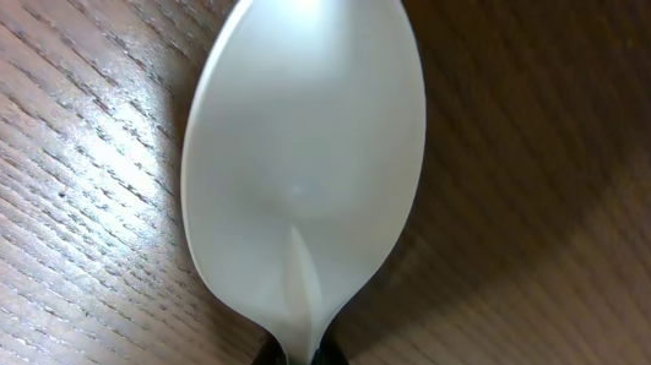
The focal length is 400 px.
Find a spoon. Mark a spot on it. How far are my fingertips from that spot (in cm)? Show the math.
Where the fingertips would meet: at (291, 361), depth: about 9.5 cm
Spoon: at (307, 129), depth: about 6.4 cm
Ahead = object depth - fingertip depth = 6.4 - 9.5 = -3.1 cm
Right of the fingertips: about 0.3 cm
Down from the fingertips: about -4.8 cm
Distance = sqrt(ahead^2 + right^2 + down^2) = sqrt((-3.1)^2 + 0.3^2 + (-4.8)^2) = 5.7 cm
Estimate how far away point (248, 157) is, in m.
0.066
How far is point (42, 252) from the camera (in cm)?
7.8
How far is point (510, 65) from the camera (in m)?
0.063
